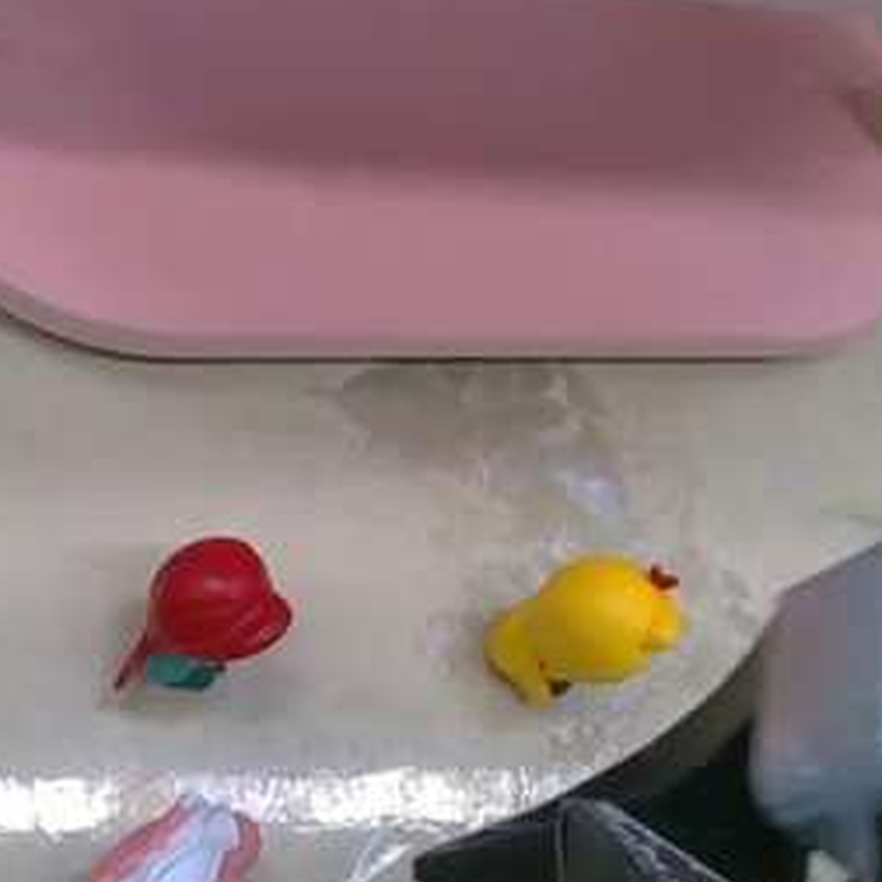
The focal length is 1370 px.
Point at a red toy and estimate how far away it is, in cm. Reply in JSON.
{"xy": [208, 610], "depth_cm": 35.0}
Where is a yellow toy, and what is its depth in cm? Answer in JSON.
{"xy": [582, 624], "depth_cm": 38.5}
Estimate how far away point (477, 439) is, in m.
0.45
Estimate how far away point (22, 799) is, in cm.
36.8
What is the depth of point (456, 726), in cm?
41.4
